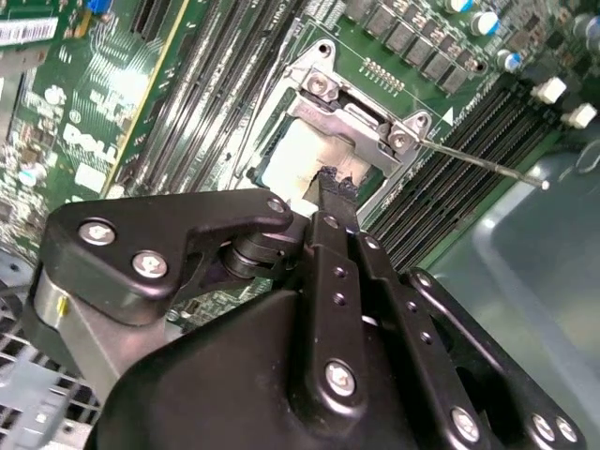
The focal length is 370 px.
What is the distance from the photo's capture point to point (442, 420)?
63mm

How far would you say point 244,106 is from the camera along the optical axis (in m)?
0.170

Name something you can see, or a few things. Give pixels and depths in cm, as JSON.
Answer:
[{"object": "thin metal locking lever", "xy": [478, 161], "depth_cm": 13.6}]

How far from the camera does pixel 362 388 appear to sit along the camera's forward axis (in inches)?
2.48

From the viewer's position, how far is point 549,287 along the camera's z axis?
0.153 m

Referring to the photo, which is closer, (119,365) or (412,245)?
(119,365)

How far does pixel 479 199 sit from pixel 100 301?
182 mm

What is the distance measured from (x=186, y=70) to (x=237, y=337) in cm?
13.2

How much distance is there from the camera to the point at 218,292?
23.1cm

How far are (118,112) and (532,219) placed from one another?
20.4 centimetres

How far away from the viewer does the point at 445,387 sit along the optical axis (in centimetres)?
7.1

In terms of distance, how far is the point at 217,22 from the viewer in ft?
0.499

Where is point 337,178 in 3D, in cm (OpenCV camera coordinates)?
(1.9, -2.2, 18.2)

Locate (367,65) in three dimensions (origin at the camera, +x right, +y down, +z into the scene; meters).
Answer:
(0.030, -0.069, 0.162)

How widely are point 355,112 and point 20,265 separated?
0.230m

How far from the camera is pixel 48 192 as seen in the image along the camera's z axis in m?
0.195

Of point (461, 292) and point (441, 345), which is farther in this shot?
point (461, 292)
